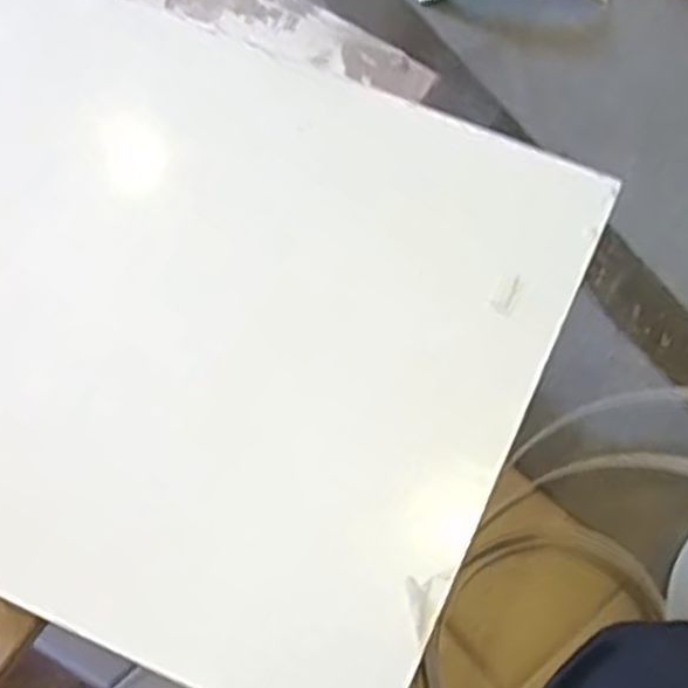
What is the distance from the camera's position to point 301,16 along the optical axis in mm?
611

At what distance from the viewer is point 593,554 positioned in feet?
2.33

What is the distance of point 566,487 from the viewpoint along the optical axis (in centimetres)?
73.2

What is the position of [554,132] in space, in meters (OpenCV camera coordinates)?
(0.189, -0.188, 0.855)

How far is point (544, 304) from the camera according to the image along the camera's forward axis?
51.0 cm

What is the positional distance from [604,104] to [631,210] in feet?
0.34

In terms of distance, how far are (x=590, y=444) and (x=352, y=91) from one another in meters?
0.34

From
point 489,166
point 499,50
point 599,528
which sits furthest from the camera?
point 499,50

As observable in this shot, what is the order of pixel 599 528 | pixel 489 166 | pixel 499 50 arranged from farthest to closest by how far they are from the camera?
pixel 499 50 > pixel 599 528 > pixel 489 166

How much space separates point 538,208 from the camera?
53.4 cm

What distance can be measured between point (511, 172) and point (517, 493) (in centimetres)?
29.0

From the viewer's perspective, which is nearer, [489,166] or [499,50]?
[489,166]

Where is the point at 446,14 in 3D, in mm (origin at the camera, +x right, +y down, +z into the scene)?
(96, -305, 898)

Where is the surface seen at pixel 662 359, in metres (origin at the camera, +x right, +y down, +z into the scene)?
(0.268, 0.014, 0.781)

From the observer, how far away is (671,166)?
2.742 ft

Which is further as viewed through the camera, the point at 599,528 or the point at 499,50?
the point at 499,50

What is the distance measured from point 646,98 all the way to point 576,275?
0.42m

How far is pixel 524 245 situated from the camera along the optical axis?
525 mm

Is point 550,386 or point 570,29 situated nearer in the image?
point 550,386

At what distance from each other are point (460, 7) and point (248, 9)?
0.34m

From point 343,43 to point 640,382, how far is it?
1.170ft

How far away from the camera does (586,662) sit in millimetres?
397

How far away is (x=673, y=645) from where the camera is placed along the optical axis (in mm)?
381
